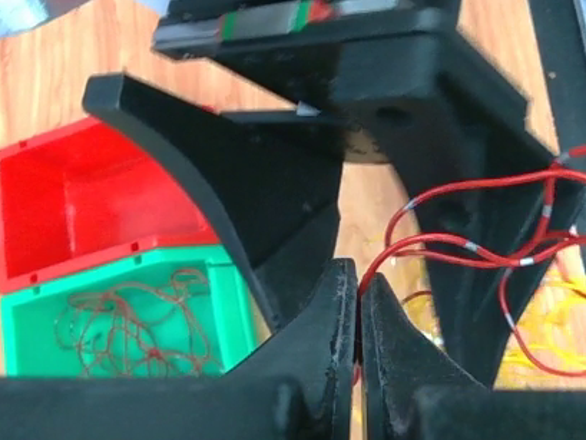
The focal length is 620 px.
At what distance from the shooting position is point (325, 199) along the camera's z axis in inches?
9.11

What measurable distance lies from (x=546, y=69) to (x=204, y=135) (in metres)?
0.37

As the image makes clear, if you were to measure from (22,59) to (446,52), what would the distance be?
62.3cm

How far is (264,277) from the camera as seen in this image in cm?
20.5

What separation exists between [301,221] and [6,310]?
35.9 centimetres

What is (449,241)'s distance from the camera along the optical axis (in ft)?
0.48

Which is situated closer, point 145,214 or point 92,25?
point 145,214

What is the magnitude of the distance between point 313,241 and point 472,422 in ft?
0.63

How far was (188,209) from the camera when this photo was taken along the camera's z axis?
1.786 ft

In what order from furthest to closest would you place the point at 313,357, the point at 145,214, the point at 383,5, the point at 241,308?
the point at 145,214 > the point at 241,308 > the point at 383,5 > the point at 313,357

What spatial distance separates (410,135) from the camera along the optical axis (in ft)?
0.41

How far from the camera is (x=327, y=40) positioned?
12.5cm

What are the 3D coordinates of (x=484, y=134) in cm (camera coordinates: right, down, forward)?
(4.4, -2.0, 13.7)

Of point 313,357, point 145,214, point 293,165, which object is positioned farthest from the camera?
point 145,214

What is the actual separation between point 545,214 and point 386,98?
0.258ft

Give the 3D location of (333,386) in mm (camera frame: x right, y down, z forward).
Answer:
(5, 21, 79)

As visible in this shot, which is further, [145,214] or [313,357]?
[145,214]

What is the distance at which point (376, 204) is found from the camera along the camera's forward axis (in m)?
0.49

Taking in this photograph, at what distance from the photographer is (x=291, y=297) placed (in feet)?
0.70

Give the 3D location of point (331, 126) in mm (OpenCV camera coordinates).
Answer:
(12, -29, 189)

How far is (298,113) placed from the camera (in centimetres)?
19.5

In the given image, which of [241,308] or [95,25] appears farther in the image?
[95,25]

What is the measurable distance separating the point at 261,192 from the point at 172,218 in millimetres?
355
